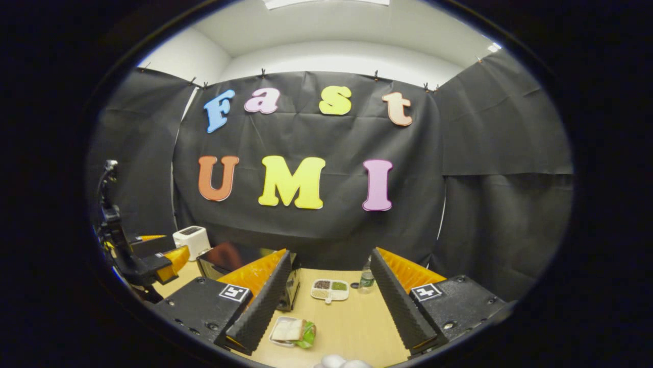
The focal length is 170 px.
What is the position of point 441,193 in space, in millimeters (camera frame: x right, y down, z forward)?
(665, 38, 799)

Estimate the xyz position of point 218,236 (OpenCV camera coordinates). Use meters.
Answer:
(-0.696, 0.353, 0.822)

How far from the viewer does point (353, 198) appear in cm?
82.7

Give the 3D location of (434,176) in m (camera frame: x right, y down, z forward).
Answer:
(0.624, -0.077, 0.808)

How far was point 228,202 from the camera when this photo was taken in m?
0.825

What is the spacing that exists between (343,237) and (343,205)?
0.643ft

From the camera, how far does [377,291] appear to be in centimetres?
53.9

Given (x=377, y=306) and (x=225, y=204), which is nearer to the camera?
(x=377, y=306)

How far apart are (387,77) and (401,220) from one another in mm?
1096

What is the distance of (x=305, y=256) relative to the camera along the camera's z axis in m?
0.827

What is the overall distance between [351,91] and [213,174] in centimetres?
103.3

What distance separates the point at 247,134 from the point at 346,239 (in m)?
0.876

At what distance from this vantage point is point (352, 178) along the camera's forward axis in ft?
2.726

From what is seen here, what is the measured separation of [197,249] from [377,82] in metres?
1.586

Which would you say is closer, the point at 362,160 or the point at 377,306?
the point at 377,306

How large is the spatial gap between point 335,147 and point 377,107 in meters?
0.395

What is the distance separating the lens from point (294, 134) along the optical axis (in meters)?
0.841

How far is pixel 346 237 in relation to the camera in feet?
2.708

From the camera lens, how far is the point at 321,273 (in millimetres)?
696

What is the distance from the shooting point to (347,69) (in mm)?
863
